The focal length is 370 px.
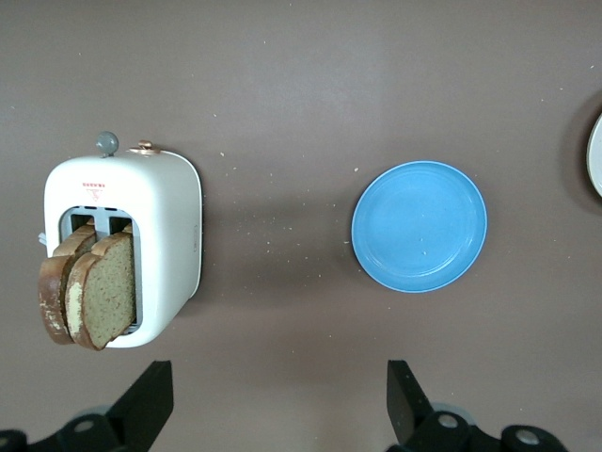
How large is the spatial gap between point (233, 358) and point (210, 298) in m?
0.11

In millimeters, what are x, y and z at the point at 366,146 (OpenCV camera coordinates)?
(90, -121, 528)

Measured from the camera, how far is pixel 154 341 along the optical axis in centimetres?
60.7

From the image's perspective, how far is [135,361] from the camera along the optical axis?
61.6 cm

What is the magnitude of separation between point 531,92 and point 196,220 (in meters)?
0.51

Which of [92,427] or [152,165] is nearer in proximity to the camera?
[92,427]

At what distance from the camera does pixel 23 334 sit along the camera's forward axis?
1.990 ft

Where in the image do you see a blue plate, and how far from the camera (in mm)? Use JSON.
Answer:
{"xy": [419, 227], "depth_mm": 549}

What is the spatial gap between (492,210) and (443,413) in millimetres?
511

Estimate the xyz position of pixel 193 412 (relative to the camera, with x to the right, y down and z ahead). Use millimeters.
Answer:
(-196, 323, 640)

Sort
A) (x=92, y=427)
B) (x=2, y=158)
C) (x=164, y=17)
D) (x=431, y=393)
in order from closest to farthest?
(x=92, y=427)
(x=164, y=17)
(x=2, y=158)
(x=431, y=393)

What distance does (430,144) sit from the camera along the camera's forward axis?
52.6 centimetres

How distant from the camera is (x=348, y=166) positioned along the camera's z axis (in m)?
0.53

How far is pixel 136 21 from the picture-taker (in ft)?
1.61

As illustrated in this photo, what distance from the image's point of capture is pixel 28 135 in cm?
52.7

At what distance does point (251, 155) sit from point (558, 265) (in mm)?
505

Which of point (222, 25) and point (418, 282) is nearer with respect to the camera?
point (222, 25)

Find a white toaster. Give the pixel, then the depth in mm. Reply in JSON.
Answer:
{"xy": [159, 236], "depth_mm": 403}

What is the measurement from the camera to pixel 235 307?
590mm
